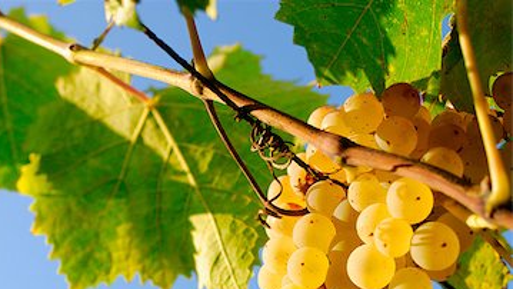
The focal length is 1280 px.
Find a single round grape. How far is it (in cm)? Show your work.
Location: (435, 246)
Endpoints: (415, 232), (455, 261)
Size in pixels = √((455 − 415)² + (261 − 232)²) = 49 px
True size ≈ 1.4 cm
Distance = focal length × true size / size in pixels = 1280 × 1.4 / 49 = 36.6 cm
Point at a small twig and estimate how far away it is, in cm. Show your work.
Location: (243, 165)
Endpoints: (203, 100), (286, 215)
Size in pixels = √((286 − 203)² + (215 − 100)²) = 142 px
True size ≈ 4.8 cm
Distance = focal length × true size / size in pixels = 1280 × 4.8 / 142 = 43.3 cm
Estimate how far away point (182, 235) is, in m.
0.632
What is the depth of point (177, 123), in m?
0.634
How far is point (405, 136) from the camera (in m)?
0.396
